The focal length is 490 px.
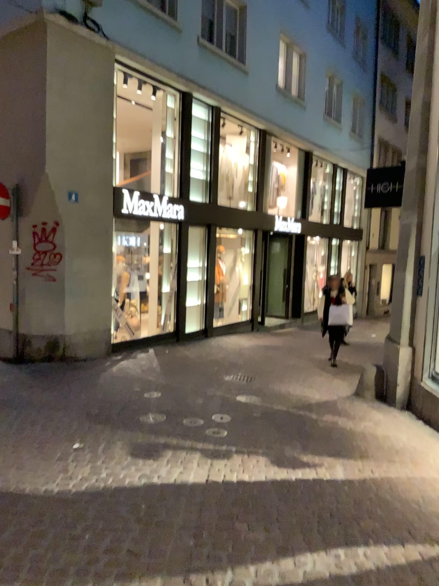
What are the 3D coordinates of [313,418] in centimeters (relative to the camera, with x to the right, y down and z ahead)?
(96, 134, 494)

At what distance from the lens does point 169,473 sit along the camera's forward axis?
11.5 ft

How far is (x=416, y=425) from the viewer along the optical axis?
4.86 metres

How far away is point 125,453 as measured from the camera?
12.6 ft

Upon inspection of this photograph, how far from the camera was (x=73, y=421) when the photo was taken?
4.55m

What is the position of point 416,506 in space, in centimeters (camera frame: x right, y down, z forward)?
(127, 140, 312)

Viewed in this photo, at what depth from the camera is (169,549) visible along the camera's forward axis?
2.53 metres

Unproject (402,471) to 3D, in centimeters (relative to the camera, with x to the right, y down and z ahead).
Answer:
(138, 139, 366)

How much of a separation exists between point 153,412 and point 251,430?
1069 mm

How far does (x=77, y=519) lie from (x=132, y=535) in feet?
1.21

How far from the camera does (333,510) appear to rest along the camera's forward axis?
3.03 m

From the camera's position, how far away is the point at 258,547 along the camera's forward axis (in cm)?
259

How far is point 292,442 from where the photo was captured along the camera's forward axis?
167 inches

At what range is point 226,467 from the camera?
144 inches
